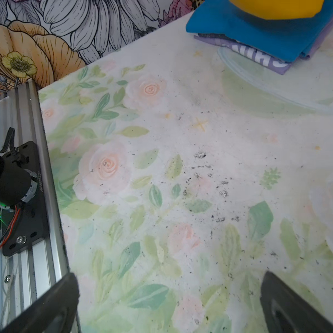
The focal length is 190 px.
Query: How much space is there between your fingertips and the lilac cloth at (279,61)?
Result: roughly 39.8 centimetres
